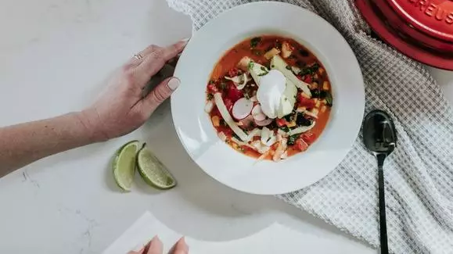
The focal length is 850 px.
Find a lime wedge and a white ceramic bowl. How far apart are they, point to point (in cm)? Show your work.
Lime wedge: pixel (125, 165), depth: about 108.4 cm
White ceramic bowl: pixel (237, 161), depth: about 105.3 cm
Gap across the image: about 14.5 cm
Depth gap = 108.4 - 105.3 = 3.1 cm
Total distance = sqrt(gap across the image^2 + depth gap^2) = sqrt(14.5^2 + 3.1^2) = 14.8 cm
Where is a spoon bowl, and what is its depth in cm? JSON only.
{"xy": [379, 133], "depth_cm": 104.5}
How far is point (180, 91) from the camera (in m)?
1.043
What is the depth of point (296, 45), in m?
1.058
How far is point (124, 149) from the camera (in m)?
1.080
